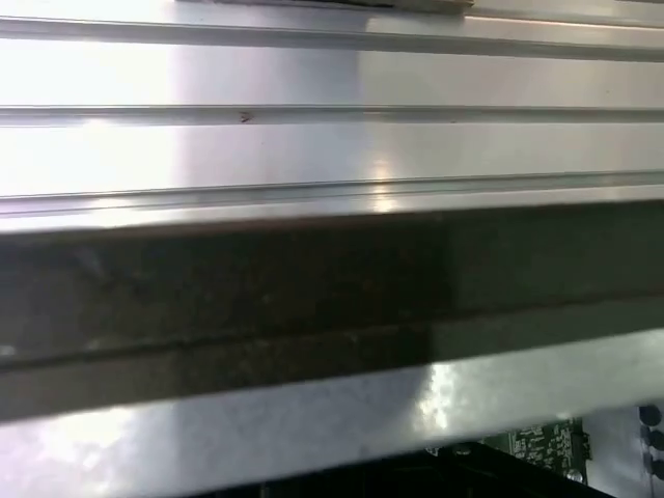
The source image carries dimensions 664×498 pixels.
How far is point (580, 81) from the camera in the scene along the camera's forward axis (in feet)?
0.805

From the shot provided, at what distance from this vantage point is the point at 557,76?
0.242 m

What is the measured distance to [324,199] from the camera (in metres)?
0.275

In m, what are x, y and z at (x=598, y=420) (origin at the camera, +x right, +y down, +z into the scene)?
(0.150, 0.094, 0.228)

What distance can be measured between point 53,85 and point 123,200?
76mm

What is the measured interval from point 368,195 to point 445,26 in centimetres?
11.0

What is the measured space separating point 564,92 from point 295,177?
172mm

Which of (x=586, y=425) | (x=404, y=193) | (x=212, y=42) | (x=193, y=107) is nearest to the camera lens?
(x=212, y=42)

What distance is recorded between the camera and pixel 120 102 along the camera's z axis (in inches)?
9.74

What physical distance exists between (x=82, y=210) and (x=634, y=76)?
0.347 meters

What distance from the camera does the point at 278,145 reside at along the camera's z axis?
272mm

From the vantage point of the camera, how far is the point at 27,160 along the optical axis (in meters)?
0.233

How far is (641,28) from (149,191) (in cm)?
32.4

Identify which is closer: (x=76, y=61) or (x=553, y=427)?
(x=553, y=427)

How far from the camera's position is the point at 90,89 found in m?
0.242

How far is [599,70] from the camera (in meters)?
0.249

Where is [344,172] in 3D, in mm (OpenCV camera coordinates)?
(10, -55, 280)

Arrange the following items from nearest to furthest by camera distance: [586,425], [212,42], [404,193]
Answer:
[212,42]
[586,425]
[404,193]

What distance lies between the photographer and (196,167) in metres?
0.259

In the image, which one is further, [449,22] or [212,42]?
[449,22]

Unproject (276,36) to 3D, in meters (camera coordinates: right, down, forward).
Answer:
(-0.026, -0.108, 0.203)

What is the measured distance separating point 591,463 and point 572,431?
0.116ft

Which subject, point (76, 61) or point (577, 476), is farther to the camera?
point (76, 61)
